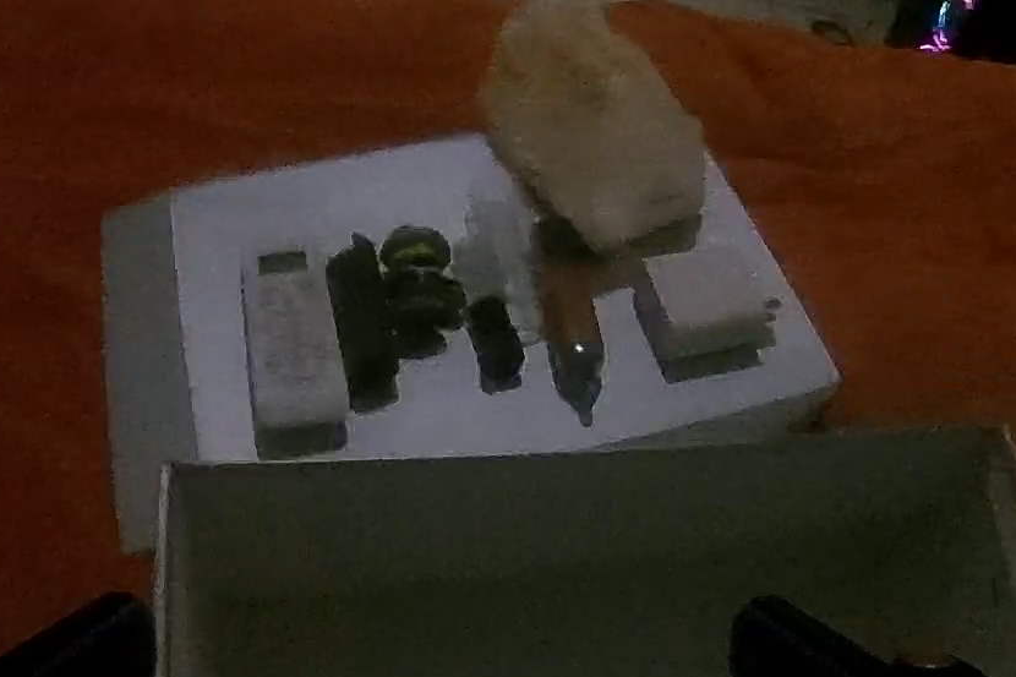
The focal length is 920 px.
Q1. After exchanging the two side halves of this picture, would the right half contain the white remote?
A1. yes

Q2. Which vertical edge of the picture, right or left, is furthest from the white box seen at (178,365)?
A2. right

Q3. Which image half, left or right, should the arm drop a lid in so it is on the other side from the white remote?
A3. right

